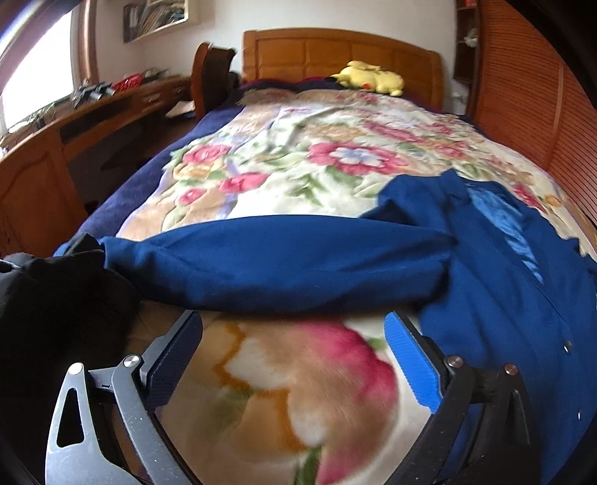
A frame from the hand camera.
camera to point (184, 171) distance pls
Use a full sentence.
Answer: The estimated depth of point (184, 171) from the camera is 382 millimetres.
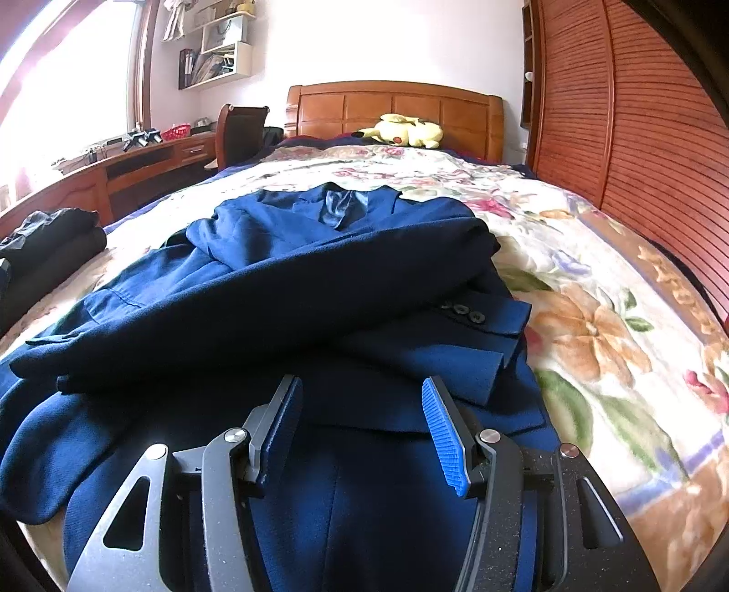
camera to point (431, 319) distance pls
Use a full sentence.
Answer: The estimated depth of point (431, 319) from the camera is 206 millimetres.
